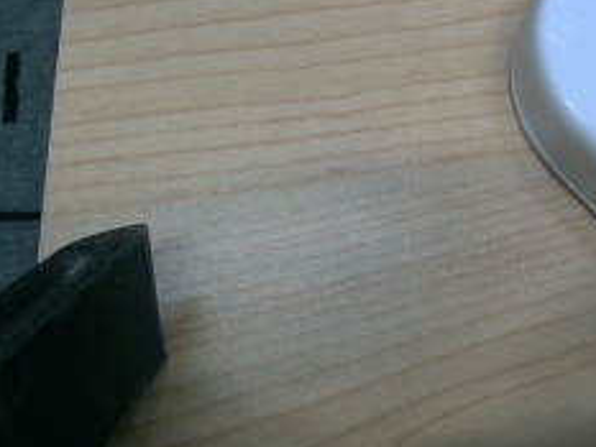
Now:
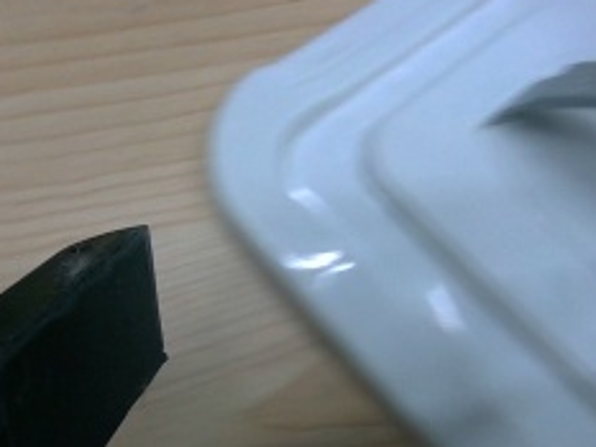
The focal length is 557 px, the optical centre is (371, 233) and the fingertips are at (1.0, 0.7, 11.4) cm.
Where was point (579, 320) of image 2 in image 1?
out of view
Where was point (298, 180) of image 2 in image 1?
out of view
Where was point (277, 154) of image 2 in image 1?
out of view
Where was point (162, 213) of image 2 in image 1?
[460, 142]
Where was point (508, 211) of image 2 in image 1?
out of view
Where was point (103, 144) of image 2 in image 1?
[369, 53]
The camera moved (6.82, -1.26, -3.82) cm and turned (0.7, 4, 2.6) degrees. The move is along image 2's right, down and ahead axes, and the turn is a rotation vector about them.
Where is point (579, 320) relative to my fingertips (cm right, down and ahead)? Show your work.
In image 1: out of view, so can't triangulate
Depth by eye ≈ 14.2 cm
Right of the camera = (x − centre x) × depth / focal length = (579 − 371) × 14.2 / 557 = 5.3 cm
Down from the camera = (y − centre y) × depth / focal length = (320 − 233) × 14.2 / 557 = 2.2 cm
From the fingertips = (right, down, depth) − fingertips = (5.3, 2.2, 14.2) − (1.0, 0.7, 11.4) = (4.3, 1.5, 2.8) cm
Would closing now pinch that exact spot? no
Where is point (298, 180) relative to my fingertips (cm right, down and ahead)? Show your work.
In image 1: out of view, so can't triangulate
Depth by eye ≈ 15.1 cm
Right of the camera = (x − centre x) × depth / focal length = (298 − 371) × 15.1 / 557 = -2.0 cm
Down from the camera = (y − centre y) × depth / focal length = (180 − 233) × 15.1 / 557 = -1.4 cm
From the fingertips = (right, down, depth) − fingertips = (-2.0, -1.4, 15.1) − (1.0, 0.7, 11.4) = (-3.0, -2.1, 3.7) cm
Would closing now pinch that exact spot? no
